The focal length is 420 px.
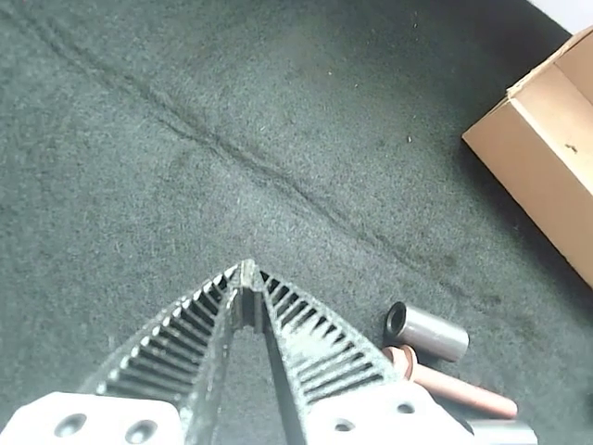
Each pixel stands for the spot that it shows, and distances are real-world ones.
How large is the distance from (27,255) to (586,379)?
0.360 m

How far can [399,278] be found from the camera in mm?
281

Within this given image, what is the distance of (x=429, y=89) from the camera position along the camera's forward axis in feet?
1.208

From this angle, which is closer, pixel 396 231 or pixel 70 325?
pixel 70 325

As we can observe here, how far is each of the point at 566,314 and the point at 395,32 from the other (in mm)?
283

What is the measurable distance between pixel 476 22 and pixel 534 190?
0.733 feet

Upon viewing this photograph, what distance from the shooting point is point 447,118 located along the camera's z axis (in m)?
0.358

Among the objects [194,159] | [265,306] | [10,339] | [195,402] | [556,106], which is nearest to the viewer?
[195,402]

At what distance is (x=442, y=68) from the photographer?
1.275 ft

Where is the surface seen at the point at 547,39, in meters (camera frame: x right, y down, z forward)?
(0.281, -0.200, 0.468)

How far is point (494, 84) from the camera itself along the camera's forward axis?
402mm

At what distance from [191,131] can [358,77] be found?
15.3 cm

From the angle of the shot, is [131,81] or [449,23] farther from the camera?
[449,23]

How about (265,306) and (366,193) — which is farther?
(366,193)

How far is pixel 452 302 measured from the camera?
28.3 centimetres

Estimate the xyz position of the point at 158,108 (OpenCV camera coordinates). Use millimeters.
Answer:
(-93, -75, 286)

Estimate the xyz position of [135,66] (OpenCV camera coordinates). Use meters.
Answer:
(-0.110, -0.105, 0.289)

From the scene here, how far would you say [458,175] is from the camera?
333mm

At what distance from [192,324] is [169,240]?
16.1 cm

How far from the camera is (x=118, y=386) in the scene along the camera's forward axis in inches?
3.30

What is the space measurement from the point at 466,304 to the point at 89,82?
29.4 centimetres

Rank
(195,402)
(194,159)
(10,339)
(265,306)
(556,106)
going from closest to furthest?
(195,402) < (265,306) < (10,339) < (194,159) < (556,106)

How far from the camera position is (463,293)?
28.8 centimetres
